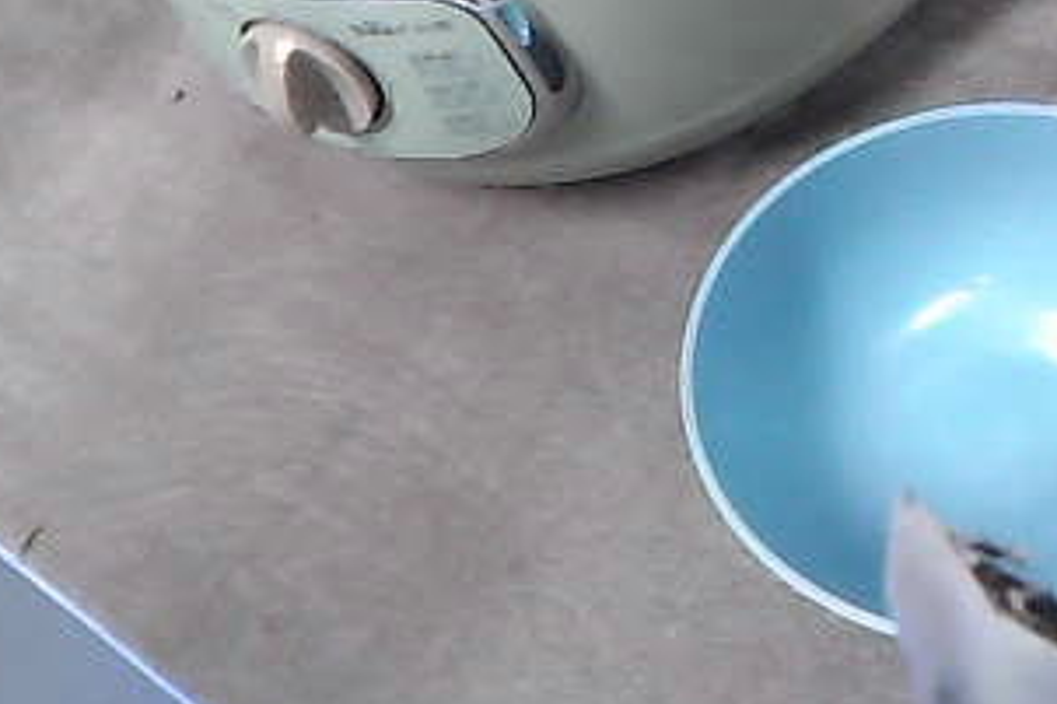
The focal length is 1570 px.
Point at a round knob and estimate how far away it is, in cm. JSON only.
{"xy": [306, 78], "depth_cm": 38.7}
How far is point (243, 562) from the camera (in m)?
0.435
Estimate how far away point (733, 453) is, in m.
0.343
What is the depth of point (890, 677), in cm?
35.1
